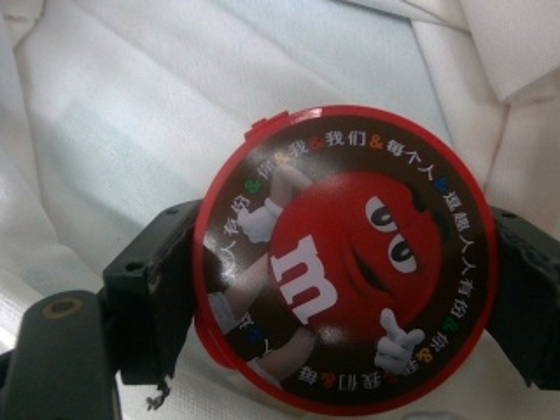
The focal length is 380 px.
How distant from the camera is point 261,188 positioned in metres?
0.083

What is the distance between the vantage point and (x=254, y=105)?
6.28 inches

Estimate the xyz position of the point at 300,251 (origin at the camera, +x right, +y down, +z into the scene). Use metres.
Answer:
(0.004, 0.009, 0.083)

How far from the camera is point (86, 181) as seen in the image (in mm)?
155

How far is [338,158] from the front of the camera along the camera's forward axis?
0.082m

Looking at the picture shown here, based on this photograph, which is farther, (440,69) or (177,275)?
(440,69)

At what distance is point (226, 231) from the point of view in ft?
0.273

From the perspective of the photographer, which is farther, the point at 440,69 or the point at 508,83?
the point at 440,69

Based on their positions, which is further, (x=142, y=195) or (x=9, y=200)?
(x=142, y=195)

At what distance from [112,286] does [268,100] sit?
0.113 m

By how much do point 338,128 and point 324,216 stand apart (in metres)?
0.019

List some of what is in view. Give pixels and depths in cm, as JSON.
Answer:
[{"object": "round candy tin", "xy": [347, 256], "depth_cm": 8.2}]

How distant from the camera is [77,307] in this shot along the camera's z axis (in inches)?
2.55

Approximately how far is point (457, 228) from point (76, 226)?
140 millimetres

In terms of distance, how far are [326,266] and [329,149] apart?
0.025 metres

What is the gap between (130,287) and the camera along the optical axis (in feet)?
0.218

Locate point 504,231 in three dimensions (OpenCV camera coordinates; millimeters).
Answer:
(50, 5, 81)

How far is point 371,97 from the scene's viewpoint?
0.526 ft
